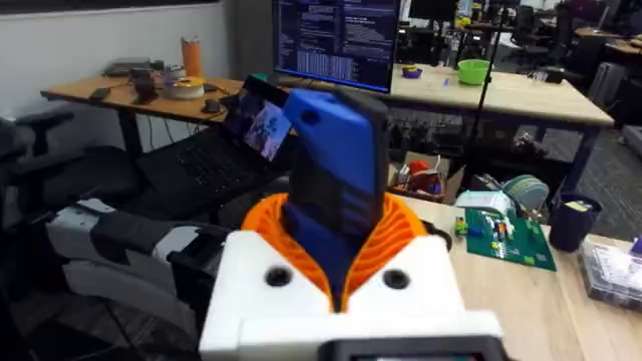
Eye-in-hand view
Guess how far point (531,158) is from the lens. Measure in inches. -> 90.4
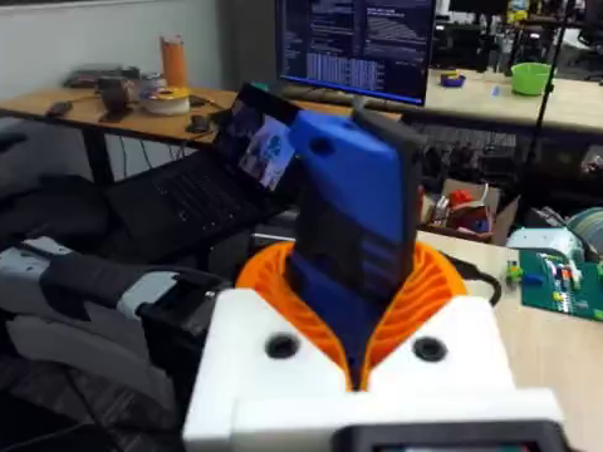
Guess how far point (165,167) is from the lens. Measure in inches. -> 45.8
